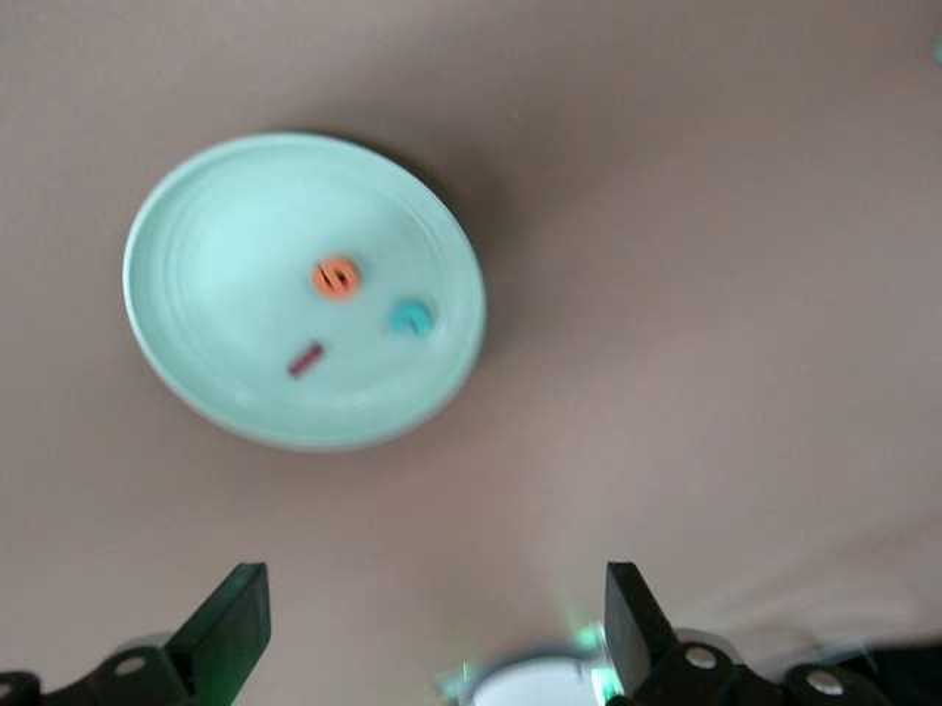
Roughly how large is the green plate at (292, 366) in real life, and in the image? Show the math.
True size ~ 19.6 cm
Edges: (124, 291), (483, 291)
Size in the image = 483 - 124 = 359 px
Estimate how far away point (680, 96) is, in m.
0.313
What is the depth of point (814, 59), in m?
0.312
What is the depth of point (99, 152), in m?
0.290
